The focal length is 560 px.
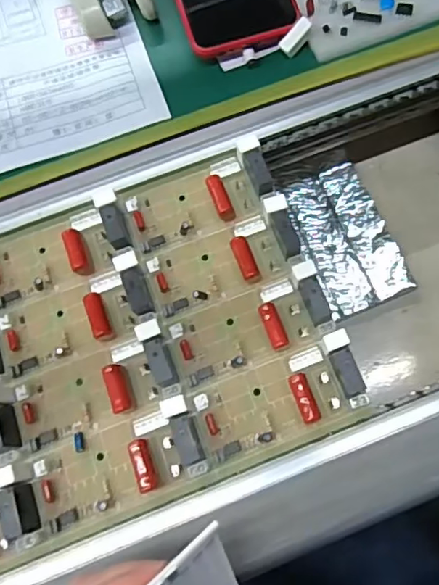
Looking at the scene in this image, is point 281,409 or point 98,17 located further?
point 98,17

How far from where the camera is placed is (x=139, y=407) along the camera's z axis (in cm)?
33.7

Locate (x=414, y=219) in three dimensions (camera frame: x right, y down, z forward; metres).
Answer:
(0.163, -0.062, 0.453)

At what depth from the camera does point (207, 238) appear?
1.172ft

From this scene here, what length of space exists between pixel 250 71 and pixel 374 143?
0.496ft

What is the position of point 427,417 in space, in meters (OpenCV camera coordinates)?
(0.114, 0.067, 0.306)

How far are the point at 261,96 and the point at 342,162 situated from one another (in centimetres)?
12.0

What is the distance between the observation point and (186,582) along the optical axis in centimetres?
25.2

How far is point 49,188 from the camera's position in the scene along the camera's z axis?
1.199 ft

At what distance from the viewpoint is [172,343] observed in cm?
33.9

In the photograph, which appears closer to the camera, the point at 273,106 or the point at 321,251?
the point at 273,106

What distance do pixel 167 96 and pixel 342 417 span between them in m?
0.233

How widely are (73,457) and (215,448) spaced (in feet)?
0.264

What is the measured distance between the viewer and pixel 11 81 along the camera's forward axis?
37.9 cm

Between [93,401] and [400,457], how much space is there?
0.176 meters

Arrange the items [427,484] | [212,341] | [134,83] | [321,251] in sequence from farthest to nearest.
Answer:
[321,251] → [134,83] → [212,341] → [427,484]

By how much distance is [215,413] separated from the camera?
328 millimetres

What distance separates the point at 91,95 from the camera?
374 millimetres

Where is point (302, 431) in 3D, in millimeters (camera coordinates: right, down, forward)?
(48, 77, 323)

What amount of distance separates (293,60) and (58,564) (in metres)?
0.333

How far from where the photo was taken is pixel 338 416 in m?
0.321

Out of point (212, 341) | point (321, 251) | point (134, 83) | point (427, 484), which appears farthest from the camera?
point (321, 251)
